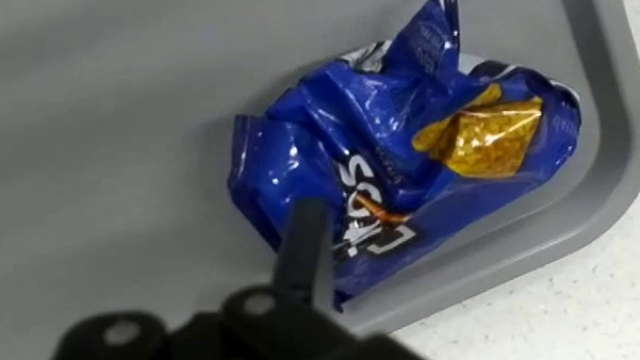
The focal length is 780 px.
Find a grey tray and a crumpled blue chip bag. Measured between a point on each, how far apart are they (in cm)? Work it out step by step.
Grey tray: at (27, 28), depth ≈ 30.1 cm
Crumpled blue chip bag: at (398, 145), depth ≈ 28.2 cm
Gap in the image plane ≈ 15.1 cm
Depth gap = 30.1 - 28.2 = 1.9 cm
Distance = √(gap in the image plane² + depth gap²) = √(15.1² + 1.9²) = 15.2 cm
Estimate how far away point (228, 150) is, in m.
0.34
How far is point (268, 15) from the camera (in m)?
0.31
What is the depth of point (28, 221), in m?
0.34
